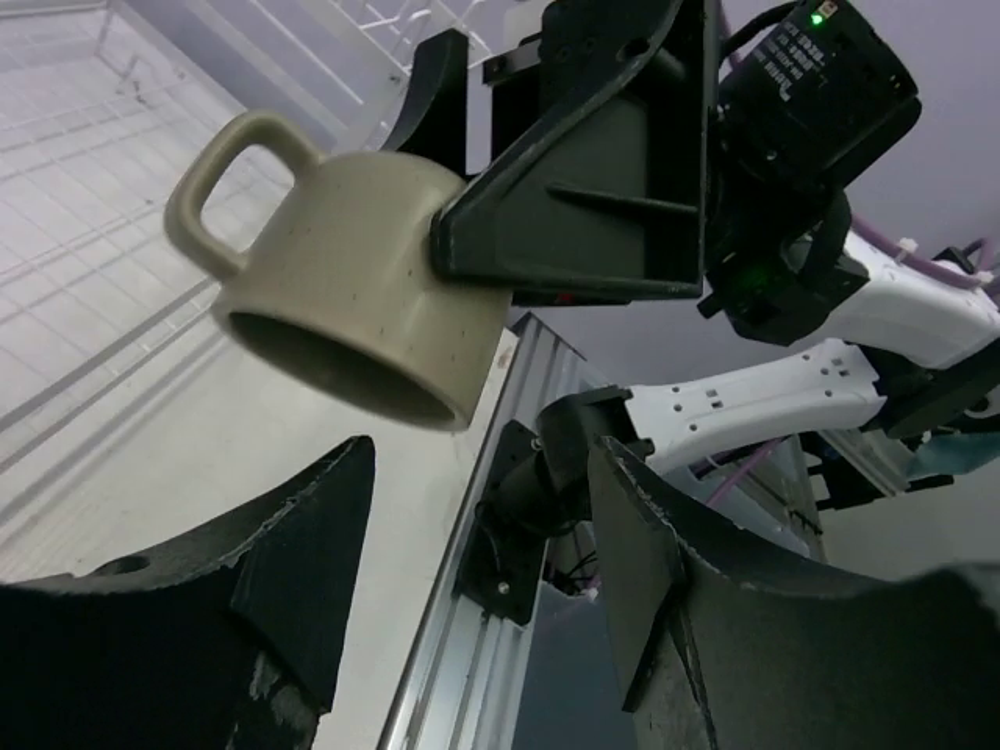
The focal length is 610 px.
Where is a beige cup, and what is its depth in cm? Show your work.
Position in the image: (335, 296)
Edge pixels: (166, 208), (504, 320)
Size in pixels = sqrt((504 - 166)^2 + (320 - 208)^2) = 356 px
True size ≈ 7.8 cm
Distance = focal length * true size / size in pixels = 610 * 7.8 / 356 = 13.4 cm
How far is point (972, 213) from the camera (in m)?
0.587
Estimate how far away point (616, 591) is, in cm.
11.2
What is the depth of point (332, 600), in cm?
11.3
